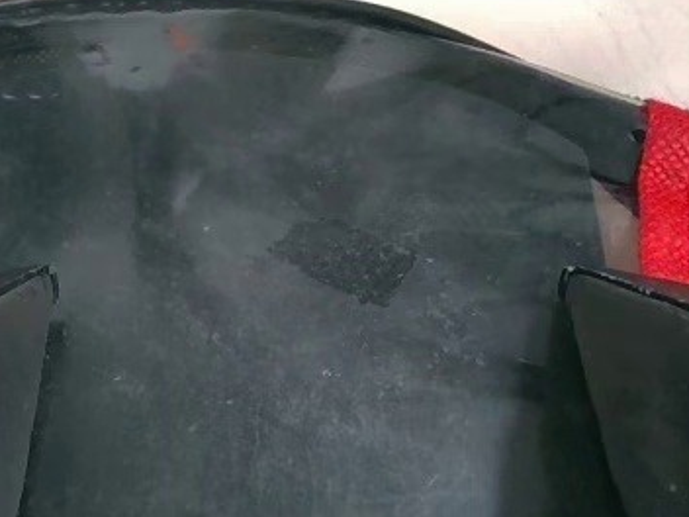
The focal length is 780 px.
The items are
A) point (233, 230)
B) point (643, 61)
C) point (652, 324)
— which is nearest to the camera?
point (652, 324)

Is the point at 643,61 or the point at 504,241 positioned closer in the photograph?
the point at 504,241

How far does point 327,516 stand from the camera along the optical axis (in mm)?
92

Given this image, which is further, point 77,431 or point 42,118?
point 42,118

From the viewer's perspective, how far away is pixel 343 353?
104 mm

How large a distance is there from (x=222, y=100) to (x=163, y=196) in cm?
2.1

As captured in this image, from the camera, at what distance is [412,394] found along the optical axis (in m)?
0.102

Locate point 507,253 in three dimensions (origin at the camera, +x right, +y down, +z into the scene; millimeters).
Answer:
(23, -1, 117)

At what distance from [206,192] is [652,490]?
7.1cm

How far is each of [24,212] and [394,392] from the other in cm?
6.1

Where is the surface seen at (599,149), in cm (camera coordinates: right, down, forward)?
(3.9, -1.7, 12.6)

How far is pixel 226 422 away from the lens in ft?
0.319

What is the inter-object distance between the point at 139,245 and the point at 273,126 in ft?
0.101

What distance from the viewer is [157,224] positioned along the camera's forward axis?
114mm

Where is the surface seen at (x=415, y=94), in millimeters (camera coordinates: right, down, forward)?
(12, -28, 132)

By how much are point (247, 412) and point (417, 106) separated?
2.37 inches

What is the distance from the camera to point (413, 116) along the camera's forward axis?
0.130m

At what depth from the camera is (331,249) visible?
0.115m

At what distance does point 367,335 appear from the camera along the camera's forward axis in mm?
107

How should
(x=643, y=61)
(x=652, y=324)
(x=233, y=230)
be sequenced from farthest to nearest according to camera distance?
(x=643, y=61)
(x=233, y=230)
(x=652, y=324)

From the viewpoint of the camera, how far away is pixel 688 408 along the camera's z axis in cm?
8.0

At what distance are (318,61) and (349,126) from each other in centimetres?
1.4
